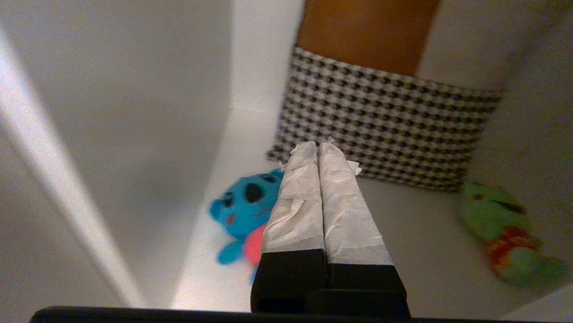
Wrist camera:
**Question:** Distance of point column 330, row 20 from camera < 30 cm? Yes or no?
**Answer:** No

**Question:** I need the actual distance from point column 426, row 159 to the small teal-blue plush bear at pixel column 244, row 204, not the on-screen one. I need it in cm.
**Answer:** Approximately 36.2 cm

**Question:** Which is nearer in depth, the plain white shelf board at pixel column 403, row 233 or the small teal-blue plush bear at pixel column 244, row 204?
**Answer:** The small teal-blue plush bear

**Question:** Using depth, how far is the plain white shelf board at pixel column 403, row 233 from point column 330, row 20? I need it in cm.
**Answer:** Approximately 39.6 cm

**Question:** What's the depth of point column 257, row 192 in this frame? I need it in cm.
**Answer:** Approximately 44.1 cm

